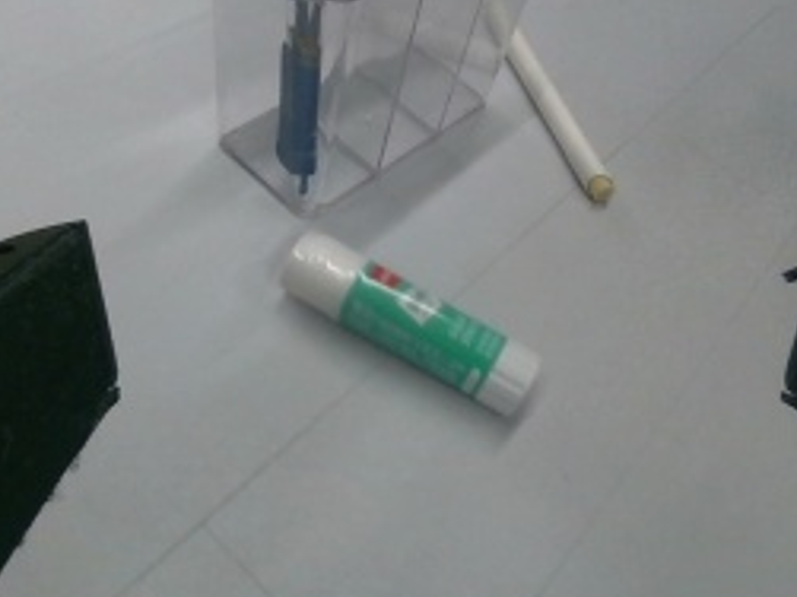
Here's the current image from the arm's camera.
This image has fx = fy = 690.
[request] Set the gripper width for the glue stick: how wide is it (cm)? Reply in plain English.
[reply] For the glue stick, the width is 2.4 cm.
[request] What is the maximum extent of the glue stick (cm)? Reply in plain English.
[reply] At its longest, the glue stick measures roughly 9.6 cm.
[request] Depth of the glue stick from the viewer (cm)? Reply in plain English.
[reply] The camera sees the glue stick at a depth of 24.3 cm.
